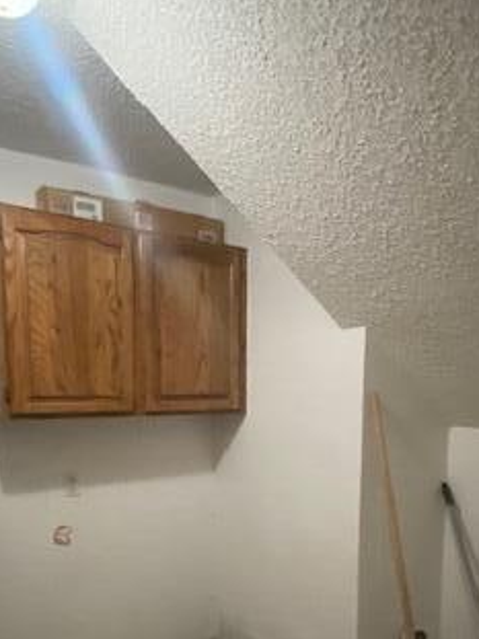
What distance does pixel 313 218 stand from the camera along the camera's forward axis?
4.76ft

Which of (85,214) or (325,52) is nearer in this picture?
(325,52)

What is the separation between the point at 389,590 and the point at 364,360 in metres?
0.87

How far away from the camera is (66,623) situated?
1823 mm

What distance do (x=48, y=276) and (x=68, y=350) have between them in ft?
0.85

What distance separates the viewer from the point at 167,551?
7.06 ft

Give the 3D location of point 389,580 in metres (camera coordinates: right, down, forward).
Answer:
(0.56, 0.98, 1.65)

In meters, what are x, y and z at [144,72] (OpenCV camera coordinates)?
(-0.24, -0.57, 1.39)

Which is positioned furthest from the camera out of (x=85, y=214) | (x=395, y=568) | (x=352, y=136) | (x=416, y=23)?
(x=85, y=214)

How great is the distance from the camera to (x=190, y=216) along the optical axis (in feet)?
7.43

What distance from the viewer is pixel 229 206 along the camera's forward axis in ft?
8.15

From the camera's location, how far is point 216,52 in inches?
48.8

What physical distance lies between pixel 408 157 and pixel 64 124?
1266 mm

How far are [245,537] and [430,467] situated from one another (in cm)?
88

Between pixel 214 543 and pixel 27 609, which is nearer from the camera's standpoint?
pixel 27 609

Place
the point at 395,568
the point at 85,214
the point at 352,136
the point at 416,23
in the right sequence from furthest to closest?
the point at 85,214, the point at 395,568, the point at 352,136, the point at 416,23

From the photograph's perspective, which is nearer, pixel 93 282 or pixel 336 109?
pixel 336 109

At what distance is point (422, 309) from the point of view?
1.51 m

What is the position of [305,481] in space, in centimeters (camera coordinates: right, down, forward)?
(26, 66, 184)

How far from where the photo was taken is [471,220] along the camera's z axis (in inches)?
47.6

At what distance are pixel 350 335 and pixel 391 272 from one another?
36 cm

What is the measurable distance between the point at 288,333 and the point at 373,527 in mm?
818

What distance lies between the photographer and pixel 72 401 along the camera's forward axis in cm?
175
